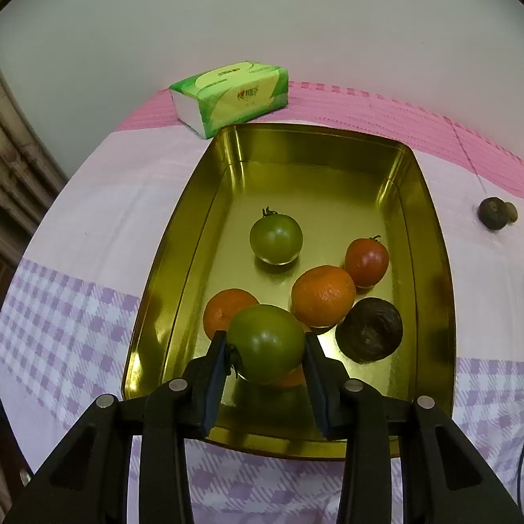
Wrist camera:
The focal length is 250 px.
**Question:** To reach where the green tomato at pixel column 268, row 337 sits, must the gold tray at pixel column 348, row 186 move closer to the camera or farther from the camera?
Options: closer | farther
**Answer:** closer

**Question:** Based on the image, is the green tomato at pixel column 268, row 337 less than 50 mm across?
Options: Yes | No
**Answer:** Yes

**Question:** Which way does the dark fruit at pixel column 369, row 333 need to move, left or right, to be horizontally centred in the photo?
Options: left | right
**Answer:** left

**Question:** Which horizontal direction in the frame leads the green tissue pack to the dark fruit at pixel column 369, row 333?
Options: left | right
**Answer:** right

